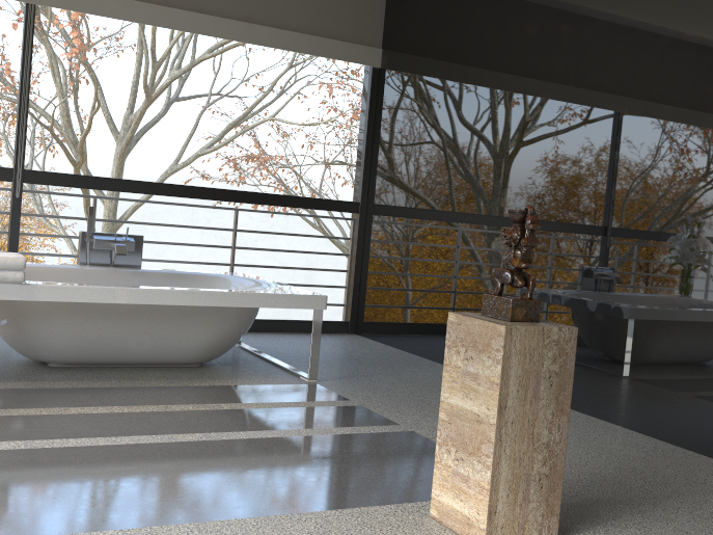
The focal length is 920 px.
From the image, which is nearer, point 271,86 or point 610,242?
point 610,242

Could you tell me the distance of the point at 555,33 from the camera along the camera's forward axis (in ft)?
17.9

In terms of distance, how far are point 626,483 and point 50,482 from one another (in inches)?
86.2

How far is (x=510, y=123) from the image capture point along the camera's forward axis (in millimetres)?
5811

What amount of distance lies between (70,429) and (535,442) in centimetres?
203

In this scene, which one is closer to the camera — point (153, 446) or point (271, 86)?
point (153, 446)

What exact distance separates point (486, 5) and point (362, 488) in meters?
3.86

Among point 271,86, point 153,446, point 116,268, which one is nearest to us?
point 153,446

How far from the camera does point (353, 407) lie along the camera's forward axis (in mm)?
4747

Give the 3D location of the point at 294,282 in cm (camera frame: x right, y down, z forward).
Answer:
(-61, 14, 921)

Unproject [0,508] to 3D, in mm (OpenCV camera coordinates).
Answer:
(-1083, 735, 2907)

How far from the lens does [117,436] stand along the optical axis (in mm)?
3840

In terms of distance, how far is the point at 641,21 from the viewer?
479cm

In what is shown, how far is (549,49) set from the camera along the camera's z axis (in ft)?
18.0

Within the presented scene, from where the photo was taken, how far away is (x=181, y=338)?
5.30m

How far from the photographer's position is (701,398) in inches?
169

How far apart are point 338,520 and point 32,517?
0.93m

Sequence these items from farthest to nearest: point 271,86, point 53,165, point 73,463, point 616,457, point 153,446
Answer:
point 271,86
point 53,165
point 616,457
point 153,446
point 73,463

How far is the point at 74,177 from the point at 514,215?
4.37m

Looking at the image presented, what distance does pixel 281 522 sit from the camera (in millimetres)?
2955

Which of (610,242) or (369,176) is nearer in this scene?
(610,242)

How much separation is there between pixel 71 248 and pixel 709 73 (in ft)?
57.6

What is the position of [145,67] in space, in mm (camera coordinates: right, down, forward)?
(-4032, -3853, 18000)
